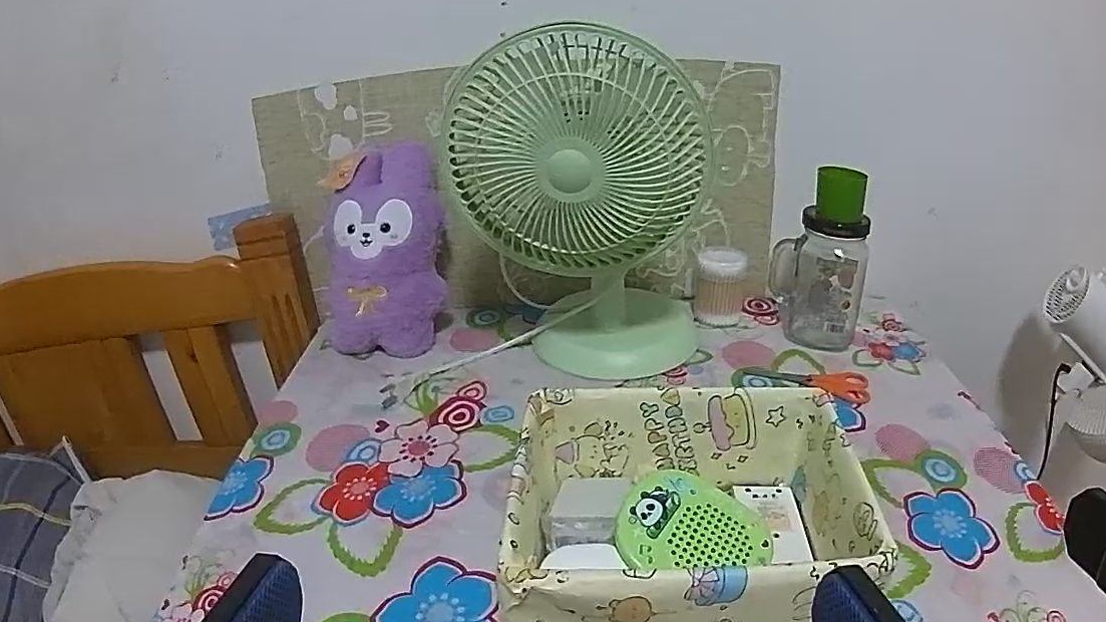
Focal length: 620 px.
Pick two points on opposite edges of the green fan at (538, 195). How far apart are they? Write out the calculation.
Actual span ≈ 21.0 cm
Edge pixels: (445, 187), (697, 211)
Span in the image = √((697 − 445)² + (211 − 187)²) = 253 px
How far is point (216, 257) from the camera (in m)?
0.68
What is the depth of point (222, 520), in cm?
44.4
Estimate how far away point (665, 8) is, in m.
0.56
